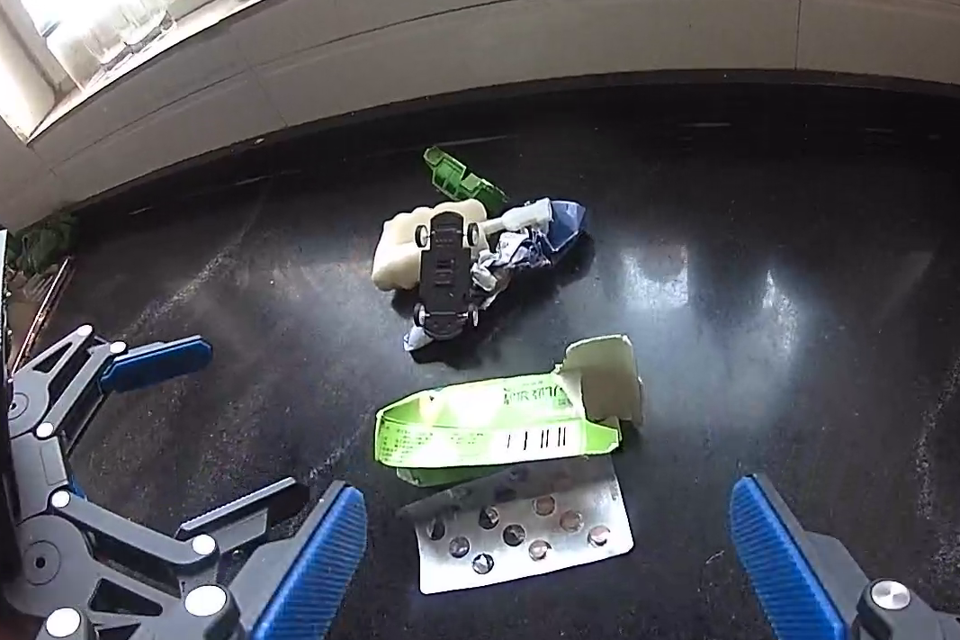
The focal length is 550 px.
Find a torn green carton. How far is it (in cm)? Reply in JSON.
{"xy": [465, 429], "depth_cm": 25.8}
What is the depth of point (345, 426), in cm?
32.3
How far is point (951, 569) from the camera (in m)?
0.207
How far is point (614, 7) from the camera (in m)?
0.334
